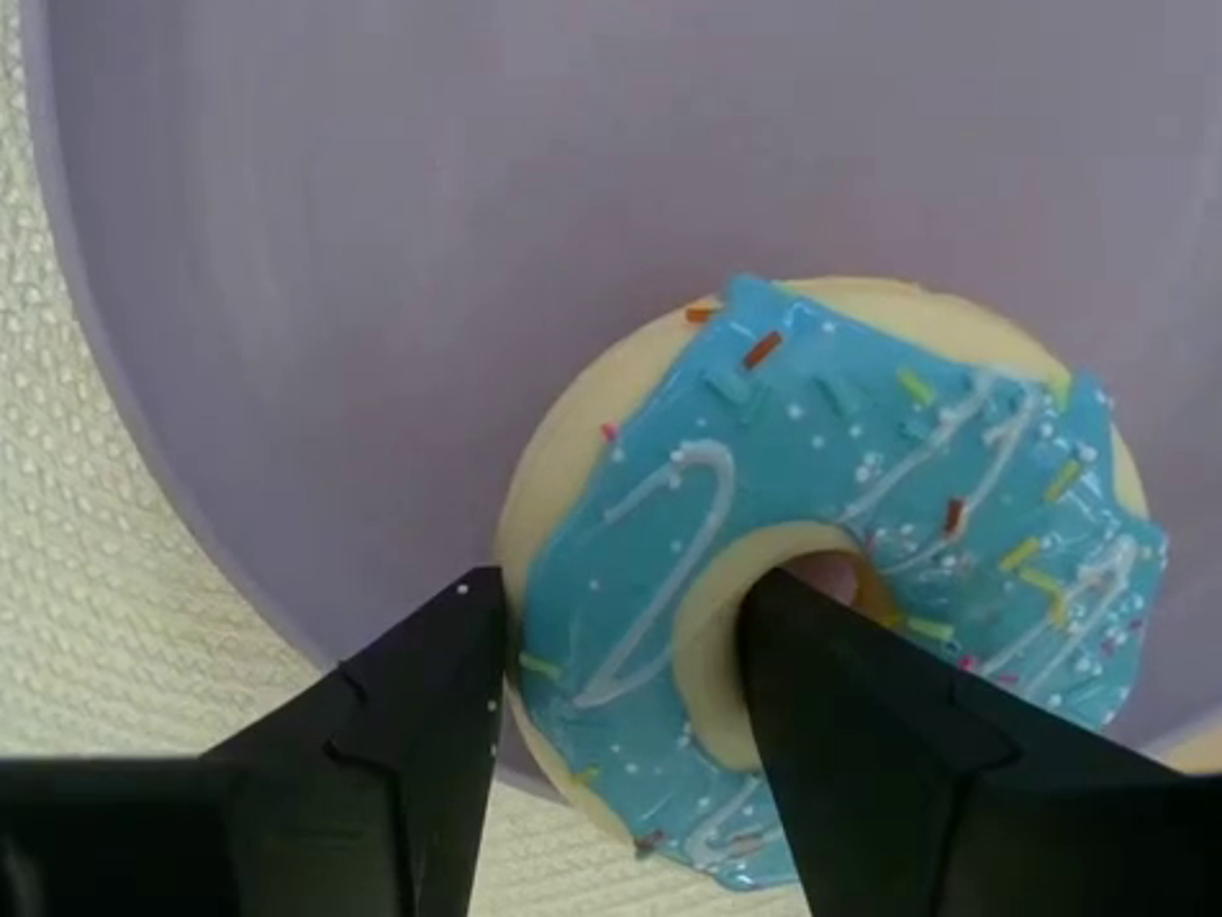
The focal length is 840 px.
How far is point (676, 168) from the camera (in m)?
0.12
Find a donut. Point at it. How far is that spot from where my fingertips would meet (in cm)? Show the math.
Where the fingertips would meet: at (630, 608), depth ≈ 11.0 cm
Donut: at (830, 414), depth ≈ 8.4 cm
Ahead = object depth − fingertip depth = 8.4 − 11.0 = -2.6 cm
Right of the fingertips ≈ 1.8 cm
Down from the fingertips ≈ -2.4 cm
Straight-line distance = √(ahead² + right² + down²) = √((-2.6)² + 1.8² + (-2.4)²) = 4.0 cm
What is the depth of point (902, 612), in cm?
9.3
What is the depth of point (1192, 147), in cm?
11.6
